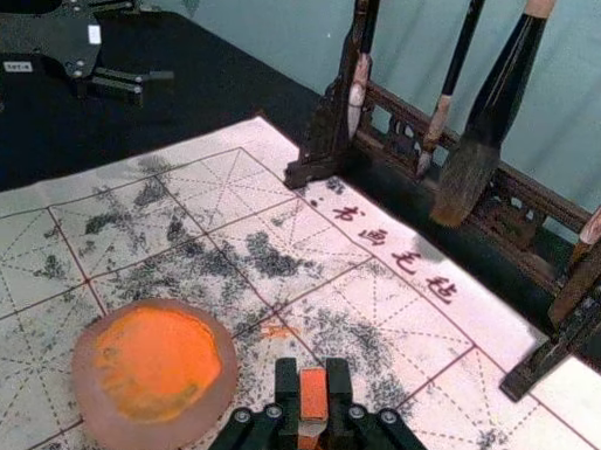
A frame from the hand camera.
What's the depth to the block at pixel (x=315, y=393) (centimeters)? Approximately 15.8 cm
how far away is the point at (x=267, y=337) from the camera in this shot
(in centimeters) Approximately 31.2 cm
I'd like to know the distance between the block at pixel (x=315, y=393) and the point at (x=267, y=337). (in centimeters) Approximately 15.8 cm
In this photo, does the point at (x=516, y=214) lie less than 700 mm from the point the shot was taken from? Yes
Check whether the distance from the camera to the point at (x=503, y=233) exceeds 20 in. No
